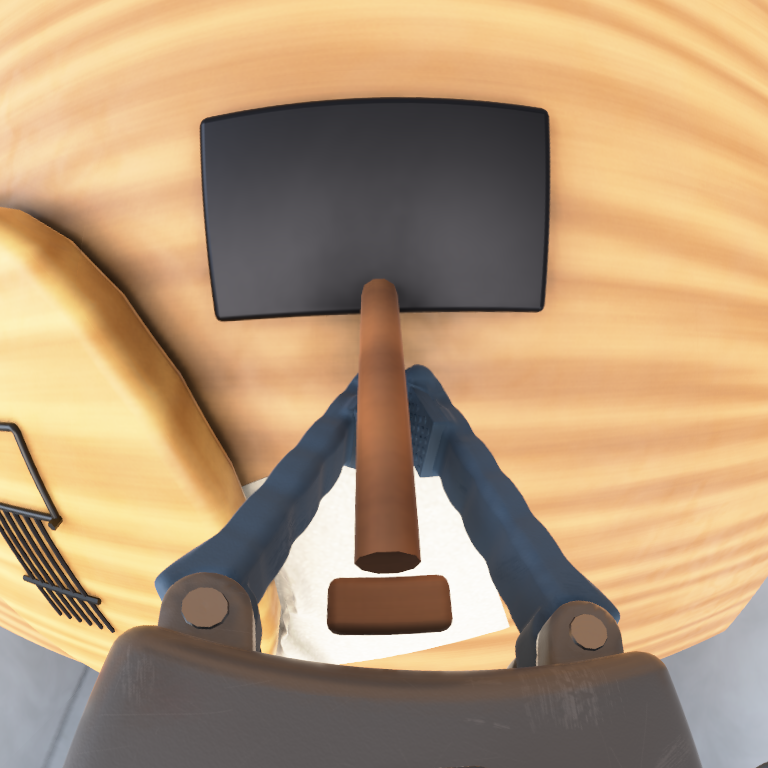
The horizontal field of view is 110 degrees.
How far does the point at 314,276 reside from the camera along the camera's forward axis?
0.17m

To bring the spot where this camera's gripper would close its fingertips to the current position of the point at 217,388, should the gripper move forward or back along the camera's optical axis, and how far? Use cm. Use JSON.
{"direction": "forward", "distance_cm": 3.1}

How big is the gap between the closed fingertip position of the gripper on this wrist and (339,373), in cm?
4.2

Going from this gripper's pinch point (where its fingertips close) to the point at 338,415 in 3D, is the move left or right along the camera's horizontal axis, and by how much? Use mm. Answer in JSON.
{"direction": "left", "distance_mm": 20}

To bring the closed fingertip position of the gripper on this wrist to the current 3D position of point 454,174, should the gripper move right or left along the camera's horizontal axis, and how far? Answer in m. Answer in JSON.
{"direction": "right", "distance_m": 0.025}

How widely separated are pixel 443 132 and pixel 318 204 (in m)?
0.06

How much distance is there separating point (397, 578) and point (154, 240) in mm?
192

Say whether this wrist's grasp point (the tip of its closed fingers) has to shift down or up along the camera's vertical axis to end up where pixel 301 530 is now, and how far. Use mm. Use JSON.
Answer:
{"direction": "down", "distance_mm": 38}

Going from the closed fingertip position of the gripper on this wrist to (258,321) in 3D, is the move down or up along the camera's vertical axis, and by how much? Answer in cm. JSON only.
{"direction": "up", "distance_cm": 3.6}

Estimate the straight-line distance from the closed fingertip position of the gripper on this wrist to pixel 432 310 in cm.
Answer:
4.2

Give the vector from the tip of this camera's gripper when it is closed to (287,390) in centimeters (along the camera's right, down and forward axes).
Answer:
(-5.6, -0.1, 3.3)

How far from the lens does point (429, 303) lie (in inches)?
6.96

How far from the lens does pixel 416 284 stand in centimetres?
17.3

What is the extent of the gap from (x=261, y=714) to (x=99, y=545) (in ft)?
0.80

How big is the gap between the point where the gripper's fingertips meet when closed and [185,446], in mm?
107

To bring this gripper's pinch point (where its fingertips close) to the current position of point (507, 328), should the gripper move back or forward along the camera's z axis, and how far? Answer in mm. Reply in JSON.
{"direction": "forward", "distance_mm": 21}

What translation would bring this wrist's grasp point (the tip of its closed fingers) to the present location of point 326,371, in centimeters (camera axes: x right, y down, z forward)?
(-3.5, -1.1, 2.9)

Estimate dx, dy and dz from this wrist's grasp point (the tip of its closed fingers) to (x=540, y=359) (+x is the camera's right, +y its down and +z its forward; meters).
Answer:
(0.080, -0.018, 0.028)

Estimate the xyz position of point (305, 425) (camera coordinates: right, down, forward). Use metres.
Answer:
(-0.043, 0.023, 0.218)

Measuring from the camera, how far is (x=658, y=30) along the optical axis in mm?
123
